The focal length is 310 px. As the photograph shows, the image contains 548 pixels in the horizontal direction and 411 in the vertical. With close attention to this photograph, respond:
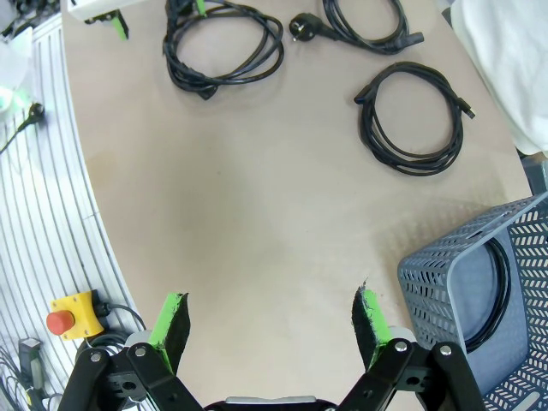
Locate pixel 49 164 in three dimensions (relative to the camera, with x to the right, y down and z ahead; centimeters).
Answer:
(-43.3, -9.2, 47.9)

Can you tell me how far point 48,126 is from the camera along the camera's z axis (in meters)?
0.48

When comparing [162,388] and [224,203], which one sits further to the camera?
[224,203]

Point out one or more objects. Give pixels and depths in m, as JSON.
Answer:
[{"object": "basket", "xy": [454, 257], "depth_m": 0.242}]

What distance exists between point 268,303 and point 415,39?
1.316 feet

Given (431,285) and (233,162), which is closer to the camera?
(431,285)

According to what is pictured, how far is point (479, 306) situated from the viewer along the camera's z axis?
1.177 ft

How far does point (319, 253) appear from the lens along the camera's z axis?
13.92 inches

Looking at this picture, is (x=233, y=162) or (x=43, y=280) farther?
(x=43, y=280)

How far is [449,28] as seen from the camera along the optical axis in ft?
1.30

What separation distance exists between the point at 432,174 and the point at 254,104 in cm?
23.9

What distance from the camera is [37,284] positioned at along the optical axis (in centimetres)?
45.9

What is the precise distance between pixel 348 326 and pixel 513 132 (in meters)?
0.40

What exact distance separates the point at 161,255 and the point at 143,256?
0.91 inches

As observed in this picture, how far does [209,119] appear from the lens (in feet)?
1.17

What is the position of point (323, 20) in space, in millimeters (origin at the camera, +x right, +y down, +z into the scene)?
(69, -273, 379)

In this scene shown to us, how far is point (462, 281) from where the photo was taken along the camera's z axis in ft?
1.18

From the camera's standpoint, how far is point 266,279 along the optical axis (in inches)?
13.69
